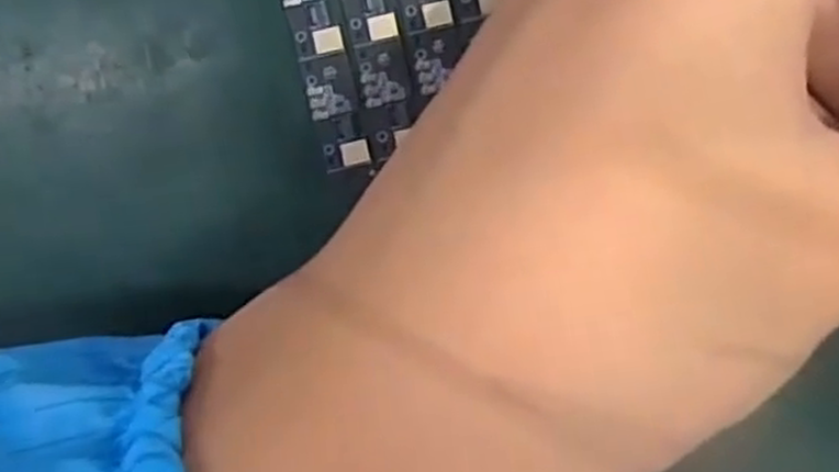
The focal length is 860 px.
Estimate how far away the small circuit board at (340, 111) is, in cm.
18.7
